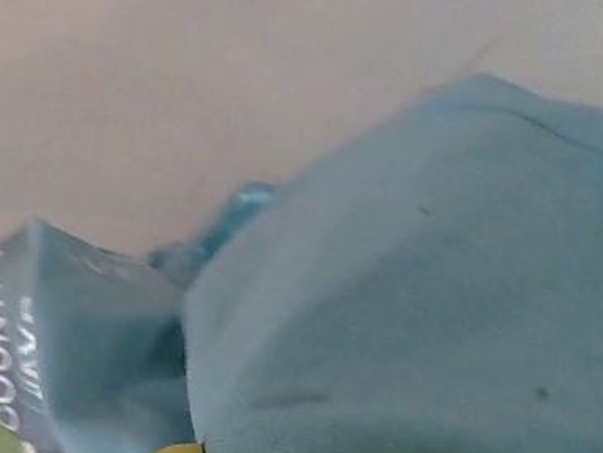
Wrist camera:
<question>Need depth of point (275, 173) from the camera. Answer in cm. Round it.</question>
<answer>42 centimeters, roughly.</answer>
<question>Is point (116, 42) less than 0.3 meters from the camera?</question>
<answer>nope</answer>
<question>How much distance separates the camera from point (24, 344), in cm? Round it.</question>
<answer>The depth is 22 centimeters.</answer>
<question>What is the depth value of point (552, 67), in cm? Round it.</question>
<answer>Maybe 34 centimeters.</answer>
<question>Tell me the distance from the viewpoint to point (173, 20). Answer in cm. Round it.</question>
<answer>Point (173, 20) sits about 47 centimeters away.</answer>
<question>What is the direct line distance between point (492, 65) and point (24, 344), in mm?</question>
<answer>They're about 271 millimeters apart.</answer>
